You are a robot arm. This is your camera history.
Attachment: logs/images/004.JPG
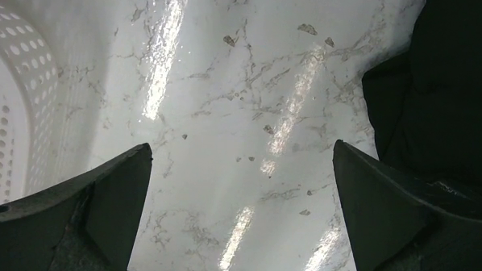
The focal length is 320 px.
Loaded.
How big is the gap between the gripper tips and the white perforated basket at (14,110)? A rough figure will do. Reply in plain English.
I estimate 13 centimetres.
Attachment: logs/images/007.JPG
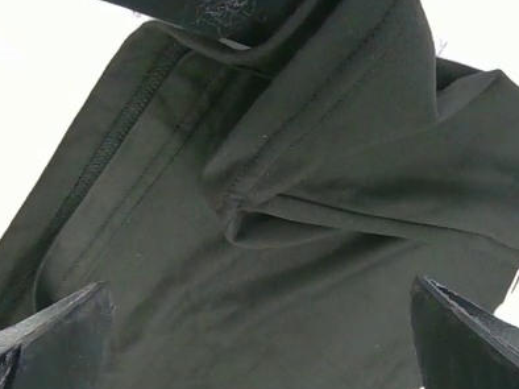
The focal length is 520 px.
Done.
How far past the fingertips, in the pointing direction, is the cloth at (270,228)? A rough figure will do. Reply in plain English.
The cloth at (270,228): 6 centimetres.
